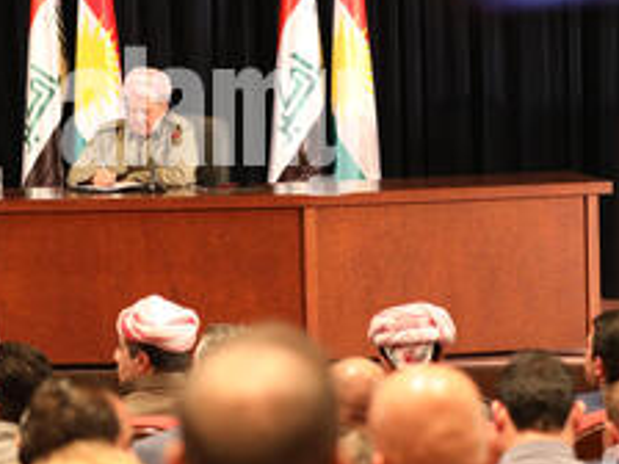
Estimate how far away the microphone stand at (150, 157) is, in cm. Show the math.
Edges: (149, 128), (155, 192)
Actual span: about 27.9 cm
Apparent span = sqrt((155 - 149)^2 + (192 - 128)^2) = 64 px
Focal length: about 3010 px
Depth = focal length * actual span / apparent span = 3010 * 27.9 / 64 = 1312.2 cm
